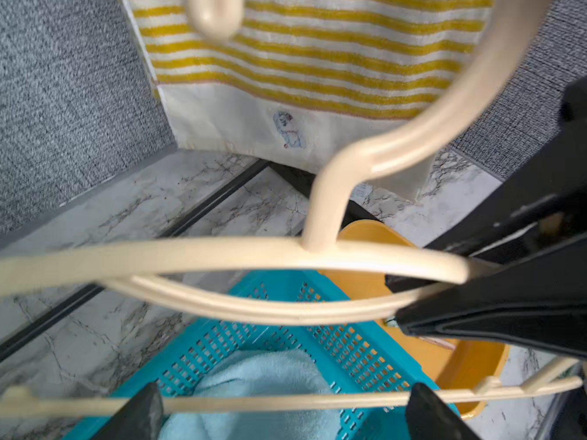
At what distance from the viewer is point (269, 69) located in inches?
12.03

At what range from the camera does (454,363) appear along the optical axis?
1.322ft

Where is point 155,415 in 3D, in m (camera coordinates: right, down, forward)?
(-0.041, 0.054, 0.083)

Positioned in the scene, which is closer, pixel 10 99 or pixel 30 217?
pixel 10 99

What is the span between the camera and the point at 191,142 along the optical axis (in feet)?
1.328

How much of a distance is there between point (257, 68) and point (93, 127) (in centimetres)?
34.6

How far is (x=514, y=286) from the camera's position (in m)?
0.083

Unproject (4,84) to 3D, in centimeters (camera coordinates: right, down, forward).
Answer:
(-38.5, -16.8, 37.9)

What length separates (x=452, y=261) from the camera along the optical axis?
9.0 cm

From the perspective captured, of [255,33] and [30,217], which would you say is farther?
[30,217]

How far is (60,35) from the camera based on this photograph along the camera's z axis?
0.392 meters

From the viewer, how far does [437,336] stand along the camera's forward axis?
0.108 meters

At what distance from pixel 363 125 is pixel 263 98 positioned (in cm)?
11.4

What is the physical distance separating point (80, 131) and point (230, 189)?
259 millimetres

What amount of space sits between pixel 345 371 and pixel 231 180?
1.147 ft

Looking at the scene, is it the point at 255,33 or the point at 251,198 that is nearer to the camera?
the point at 255,33

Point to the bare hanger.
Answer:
[122,262]

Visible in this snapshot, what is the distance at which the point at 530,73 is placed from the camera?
537 millimetres
